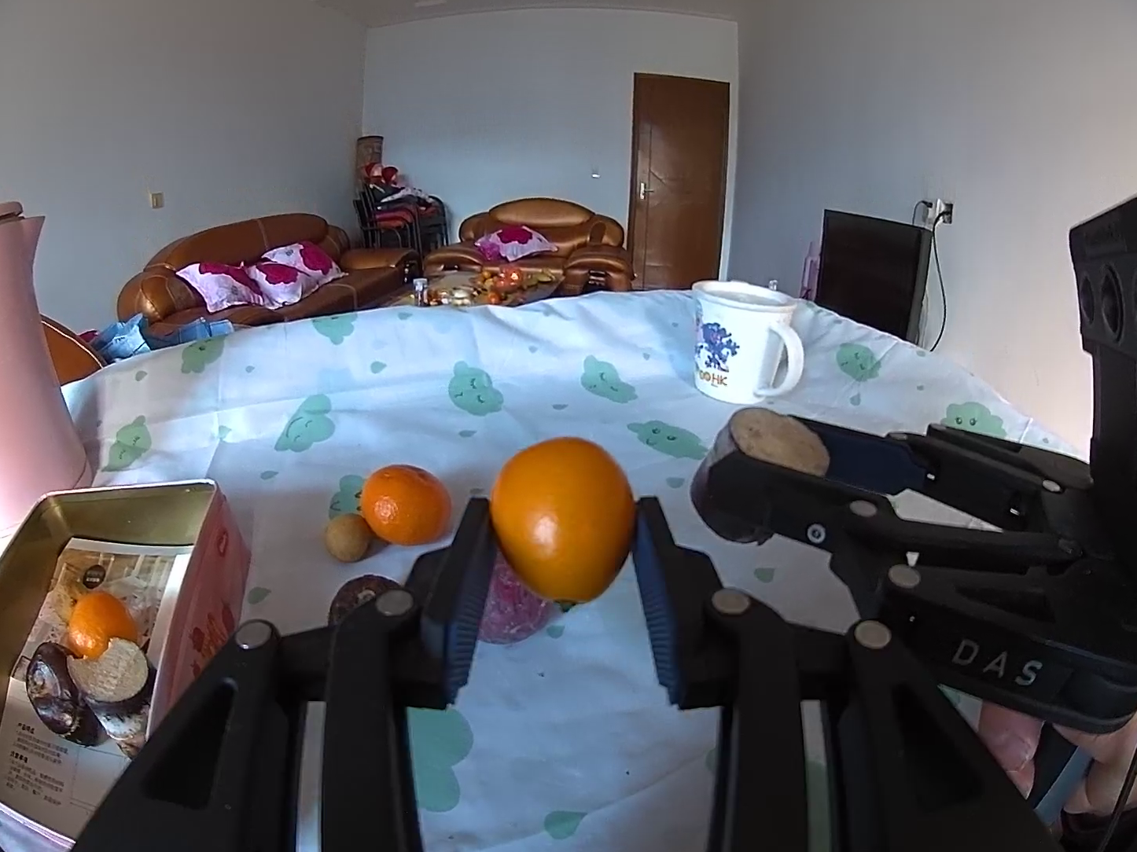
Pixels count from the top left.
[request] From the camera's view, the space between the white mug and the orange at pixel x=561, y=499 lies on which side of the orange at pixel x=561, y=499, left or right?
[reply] right
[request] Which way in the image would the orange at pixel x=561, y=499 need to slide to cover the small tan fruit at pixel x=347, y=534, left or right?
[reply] left
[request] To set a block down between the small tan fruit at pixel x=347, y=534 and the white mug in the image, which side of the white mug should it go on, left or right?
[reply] left
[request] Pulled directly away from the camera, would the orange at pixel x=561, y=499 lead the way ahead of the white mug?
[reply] no
